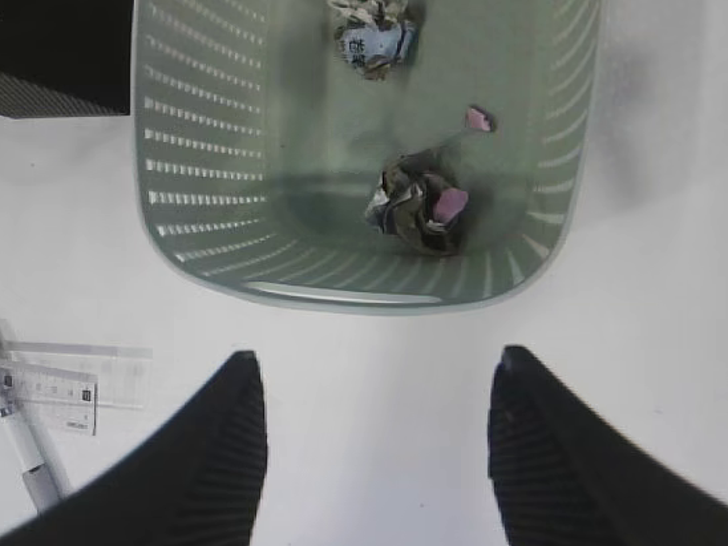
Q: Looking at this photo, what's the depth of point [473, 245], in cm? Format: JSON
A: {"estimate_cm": 28.7}
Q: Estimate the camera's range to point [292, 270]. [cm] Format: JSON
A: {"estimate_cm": 25.7}
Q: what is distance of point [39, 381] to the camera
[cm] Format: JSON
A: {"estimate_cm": 34.9}
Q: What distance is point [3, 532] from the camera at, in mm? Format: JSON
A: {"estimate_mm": 359}
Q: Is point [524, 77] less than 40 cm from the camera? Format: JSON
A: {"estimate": true}
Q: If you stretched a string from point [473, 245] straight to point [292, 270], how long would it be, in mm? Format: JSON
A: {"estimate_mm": 83}
